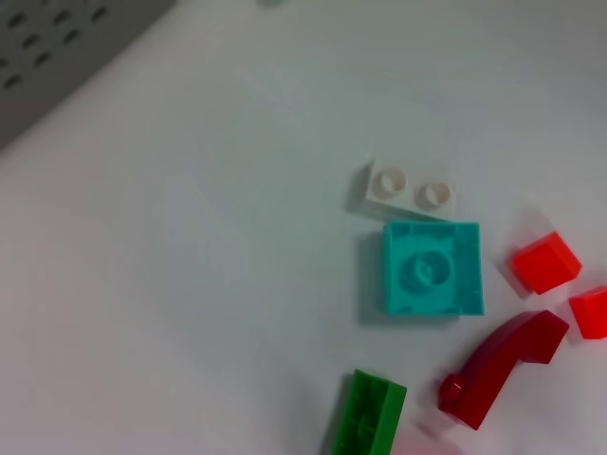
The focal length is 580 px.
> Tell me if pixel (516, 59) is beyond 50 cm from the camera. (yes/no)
no
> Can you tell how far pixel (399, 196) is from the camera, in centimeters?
19.9 cm
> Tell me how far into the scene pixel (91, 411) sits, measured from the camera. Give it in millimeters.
185 mm
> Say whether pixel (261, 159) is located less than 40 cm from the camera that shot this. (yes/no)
yes
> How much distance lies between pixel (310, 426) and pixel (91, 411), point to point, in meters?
0.070 m
